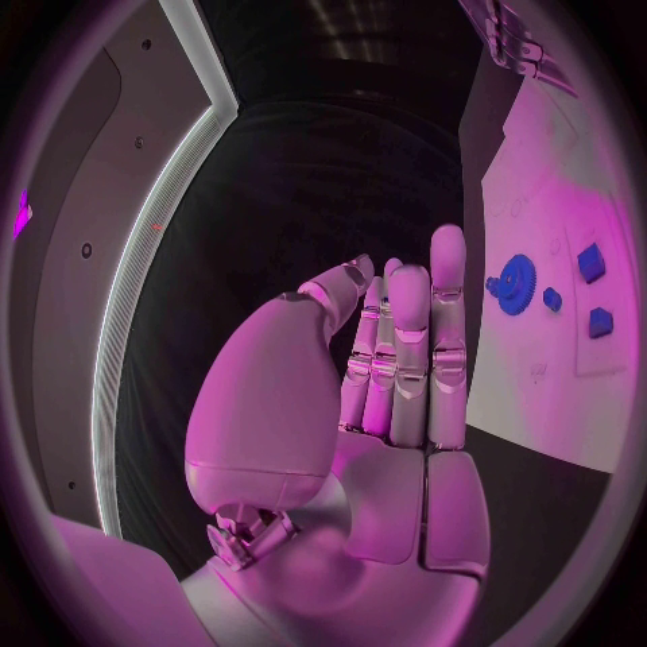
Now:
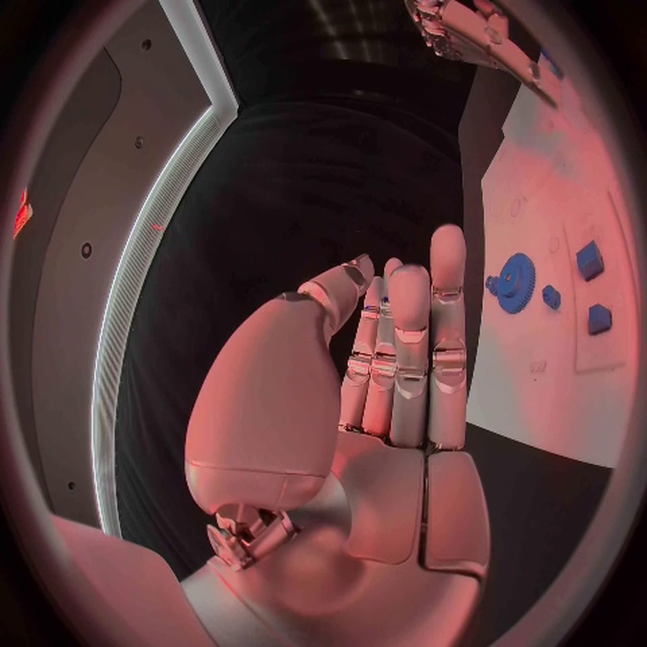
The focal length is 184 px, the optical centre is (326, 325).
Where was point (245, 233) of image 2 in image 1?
[245, 233]
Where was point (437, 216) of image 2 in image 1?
[437, 215]
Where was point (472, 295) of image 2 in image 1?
[472, 296]
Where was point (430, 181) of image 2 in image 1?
[430, 180]
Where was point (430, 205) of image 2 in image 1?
[430, 205]
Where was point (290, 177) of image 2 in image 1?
[290, 176]
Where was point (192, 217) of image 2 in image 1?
[191, 217]
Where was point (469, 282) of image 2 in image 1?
[469, 282]
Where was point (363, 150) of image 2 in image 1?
[363, 149]
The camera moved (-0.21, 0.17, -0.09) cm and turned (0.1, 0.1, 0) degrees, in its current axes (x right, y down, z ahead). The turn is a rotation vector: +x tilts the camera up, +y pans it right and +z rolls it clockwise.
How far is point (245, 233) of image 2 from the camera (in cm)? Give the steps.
Match in image 1: (245, 233)
Lens distortion: too large to triangulate
Depth by eye ≈ 73.8 cm
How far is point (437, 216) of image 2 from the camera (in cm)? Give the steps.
Match in image 1: (437, 215)
Lens distortion: too large to triangulate
Depth by eye ≈ 57.1 cm
